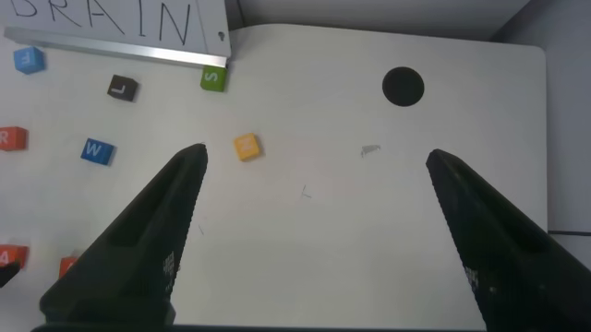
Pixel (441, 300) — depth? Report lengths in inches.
It's roughly 15.0 in from the lens.
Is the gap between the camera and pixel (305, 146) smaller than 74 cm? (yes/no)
yes
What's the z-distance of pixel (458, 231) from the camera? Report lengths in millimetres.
About 103 mm.
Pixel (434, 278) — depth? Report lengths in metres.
Close to 0.386 m.
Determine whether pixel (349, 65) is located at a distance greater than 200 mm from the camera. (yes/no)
yes
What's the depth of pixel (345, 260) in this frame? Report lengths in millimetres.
It's about 391 mm away.
